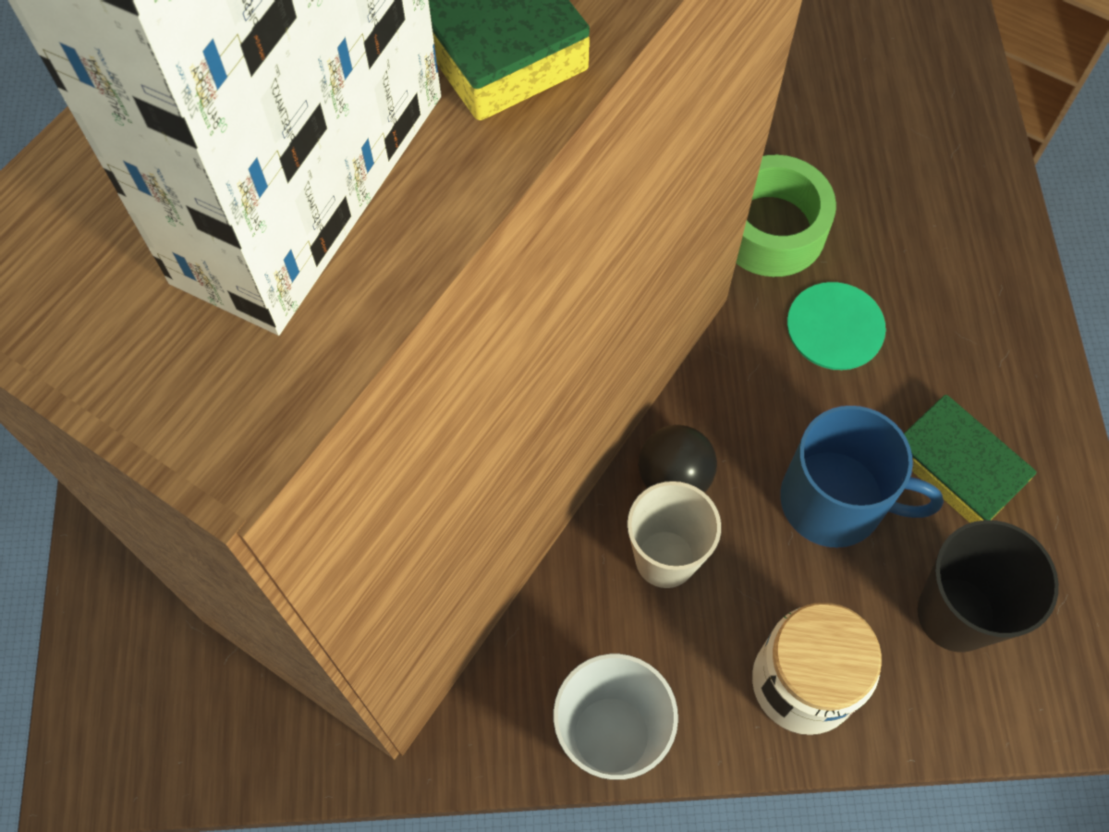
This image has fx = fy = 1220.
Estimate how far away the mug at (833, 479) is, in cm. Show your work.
Physical span ≈ 11.5 cm
Edges: (781, 500), (910, 451)
Apparent span = √((910 - 781)² + (500 - 451)²) = 138 px
Depth = focal length · physical span / apparent span = 1220 · 11.5 / 138 = 101.7 cm
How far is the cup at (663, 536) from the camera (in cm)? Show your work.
Physical span ≈ 7.9 cm
Edges: (636, 564), (706, 494)
Apparent span = √((706 - 636)² + (564 - 494)²) = 99 px
Depth = focal length · physical span / apparent span = 1220 · 7.9 / 99 = 97.4 cm
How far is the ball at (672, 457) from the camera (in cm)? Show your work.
Physical span ≈ 6.4 cm
Edges: (640, 455), (716, 460)
Apparent span = √((716 - 640)² + (460 - 455)²) = 76 px
Depth = focal length · physical span / apparent span = 1220 · 6.4 / 76 = 102.7 cm
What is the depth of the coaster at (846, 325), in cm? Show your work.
Physical span ≈ 8.9 cm
Edges: (787, 325), (884, 325)
Apparent span = 884 - 787 = 97 px
Depth = focal length · physical span / apparent span = 1220 · 8.9 / 97 = 111.9 cm
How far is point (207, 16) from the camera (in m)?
0.37
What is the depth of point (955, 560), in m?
1.00
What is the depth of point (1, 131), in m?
2.39
